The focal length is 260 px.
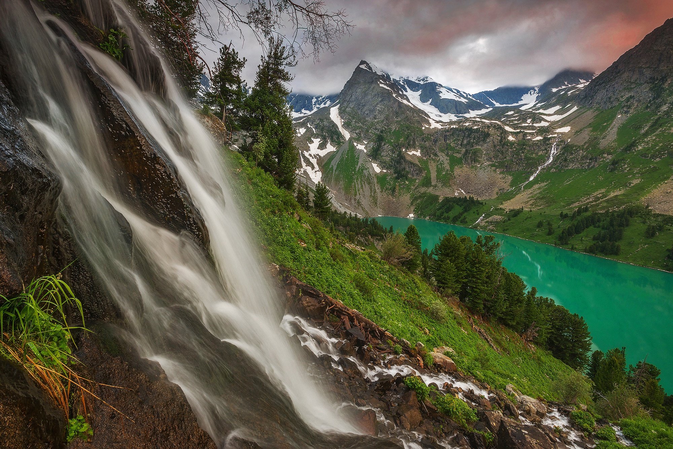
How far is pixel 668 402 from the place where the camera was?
3325 cm

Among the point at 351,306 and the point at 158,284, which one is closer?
the point at 158,284

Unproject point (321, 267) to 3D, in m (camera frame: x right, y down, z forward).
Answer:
(-0.78, 2.31, 13.73)

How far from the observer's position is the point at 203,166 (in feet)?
36.3

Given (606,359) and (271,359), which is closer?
(271,359)

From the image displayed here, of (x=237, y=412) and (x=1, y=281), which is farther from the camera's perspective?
(x=237, y=412)

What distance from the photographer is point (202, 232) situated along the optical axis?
757 centimetres

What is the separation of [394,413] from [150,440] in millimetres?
6426

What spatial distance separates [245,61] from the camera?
26109 mm

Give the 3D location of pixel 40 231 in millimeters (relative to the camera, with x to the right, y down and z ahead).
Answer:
(-4202, 100, 3637)

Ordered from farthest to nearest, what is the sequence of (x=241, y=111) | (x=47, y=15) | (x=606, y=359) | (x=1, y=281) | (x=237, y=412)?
(x=606, y=359)
(x=241, y=111)
(x=47, y=15)
(x=237, y=412)
(x=1, y=281)

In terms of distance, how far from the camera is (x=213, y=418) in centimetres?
484

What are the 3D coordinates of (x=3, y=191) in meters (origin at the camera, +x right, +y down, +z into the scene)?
(-3.97, -0.40, 3.05)

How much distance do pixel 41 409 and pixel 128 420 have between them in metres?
1.29

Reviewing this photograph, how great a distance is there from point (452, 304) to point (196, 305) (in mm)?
32248

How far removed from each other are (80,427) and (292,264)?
29.5ft

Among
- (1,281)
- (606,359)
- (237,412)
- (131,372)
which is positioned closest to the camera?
(1,281)

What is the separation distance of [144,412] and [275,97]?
89.4ft

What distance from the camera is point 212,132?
1561 cm

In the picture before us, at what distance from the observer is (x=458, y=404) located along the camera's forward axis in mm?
8422

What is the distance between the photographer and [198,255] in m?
7.36

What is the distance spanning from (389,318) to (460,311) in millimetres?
21387

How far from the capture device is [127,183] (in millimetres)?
6461
